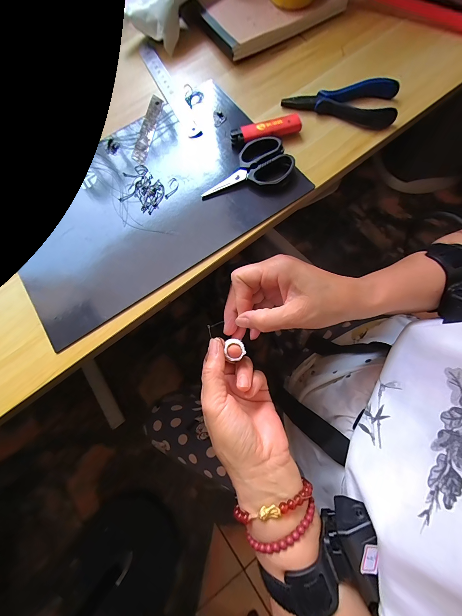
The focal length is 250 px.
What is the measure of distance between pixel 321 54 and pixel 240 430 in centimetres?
45.6

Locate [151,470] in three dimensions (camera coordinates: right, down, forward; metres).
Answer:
(-0.303, 0.622, 0.945)

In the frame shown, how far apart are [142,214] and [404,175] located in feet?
4.71

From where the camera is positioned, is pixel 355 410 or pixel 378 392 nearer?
pixel 378 392

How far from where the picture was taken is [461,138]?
989 mm

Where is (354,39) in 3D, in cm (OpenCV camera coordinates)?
(16.3, -35.3, 32.4)

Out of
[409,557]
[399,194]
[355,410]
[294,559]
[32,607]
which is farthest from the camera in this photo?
[399,194]

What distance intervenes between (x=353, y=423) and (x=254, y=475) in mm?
154

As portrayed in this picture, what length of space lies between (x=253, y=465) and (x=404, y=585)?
4.63 inches

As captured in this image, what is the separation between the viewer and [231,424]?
21.0 cm

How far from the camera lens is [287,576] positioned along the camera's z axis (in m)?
0.19

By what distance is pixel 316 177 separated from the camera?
0.27 meters

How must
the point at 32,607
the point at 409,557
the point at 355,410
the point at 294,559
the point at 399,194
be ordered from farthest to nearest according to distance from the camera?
the point at 399,194 → the point at 32,607 → the point at 355,410 → the point at 294,559 → the point at 409,557

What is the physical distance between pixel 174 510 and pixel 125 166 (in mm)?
1113

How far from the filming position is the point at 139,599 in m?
0.81

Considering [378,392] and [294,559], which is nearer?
[294,559]

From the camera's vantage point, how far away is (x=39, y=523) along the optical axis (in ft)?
3.02

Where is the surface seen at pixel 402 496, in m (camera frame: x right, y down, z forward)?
(0.125, 0.137, 0.180)

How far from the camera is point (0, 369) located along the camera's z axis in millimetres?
229

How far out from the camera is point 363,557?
19.6 centimetres

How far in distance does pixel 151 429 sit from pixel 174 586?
756 millimetres

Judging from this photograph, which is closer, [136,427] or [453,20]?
[453,20]

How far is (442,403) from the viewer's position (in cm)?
19.7
